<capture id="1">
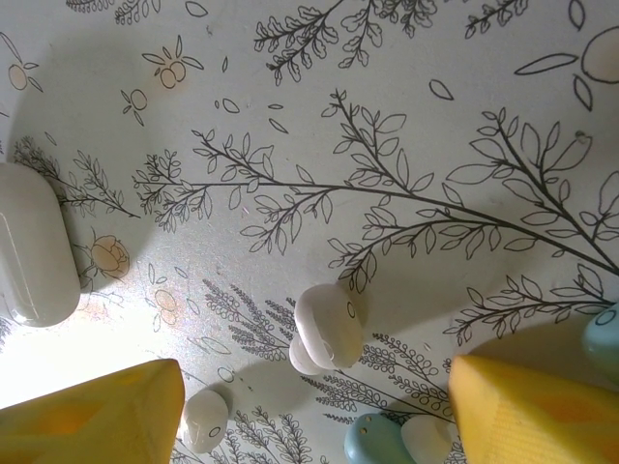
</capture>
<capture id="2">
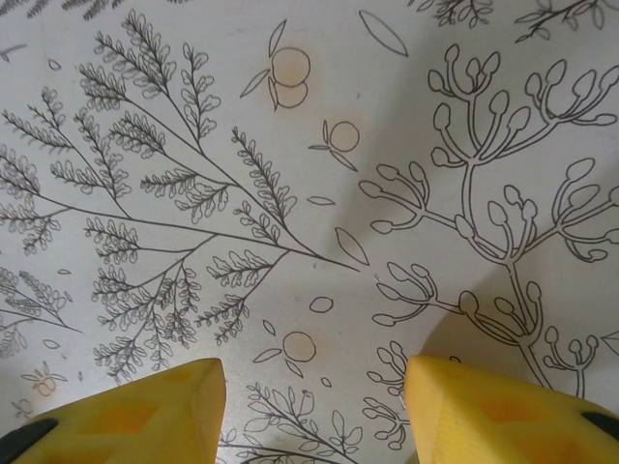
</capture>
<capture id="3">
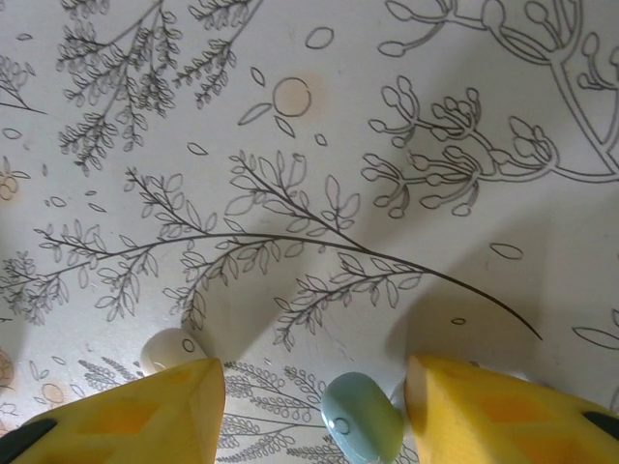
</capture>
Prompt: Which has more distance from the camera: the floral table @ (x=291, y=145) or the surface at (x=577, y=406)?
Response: The floral table @ (x=291, y=145).

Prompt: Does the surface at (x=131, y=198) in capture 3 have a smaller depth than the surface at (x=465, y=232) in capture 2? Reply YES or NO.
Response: NO.

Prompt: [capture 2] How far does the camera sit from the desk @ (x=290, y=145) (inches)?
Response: 3.6 inches.

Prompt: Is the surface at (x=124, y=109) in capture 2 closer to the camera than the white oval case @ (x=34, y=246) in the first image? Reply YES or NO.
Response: YES.

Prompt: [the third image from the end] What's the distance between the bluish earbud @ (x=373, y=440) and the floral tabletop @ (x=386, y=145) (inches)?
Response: 3.1 inches.

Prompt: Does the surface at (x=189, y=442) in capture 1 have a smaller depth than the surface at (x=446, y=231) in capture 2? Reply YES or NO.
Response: NO.

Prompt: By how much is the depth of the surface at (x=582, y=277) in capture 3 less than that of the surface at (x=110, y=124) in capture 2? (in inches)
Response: 0.9 inches.

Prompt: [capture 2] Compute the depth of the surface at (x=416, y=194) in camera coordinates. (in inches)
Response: 3.3 inches.

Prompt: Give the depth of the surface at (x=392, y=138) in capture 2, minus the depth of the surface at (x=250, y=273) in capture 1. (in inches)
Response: -1.0 inches.

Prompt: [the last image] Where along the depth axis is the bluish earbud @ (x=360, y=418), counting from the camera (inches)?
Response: 3.3 inches.

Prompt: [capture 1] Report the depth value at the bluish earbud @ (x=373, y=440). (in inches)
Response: 4.0 inches.

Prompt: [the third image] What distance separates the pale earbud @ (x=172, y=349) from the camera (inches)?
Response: 4.0 inches.

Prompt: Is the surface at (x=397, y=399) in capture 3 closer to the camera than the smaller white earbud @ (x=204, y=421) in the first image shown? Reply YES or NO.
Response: YES.

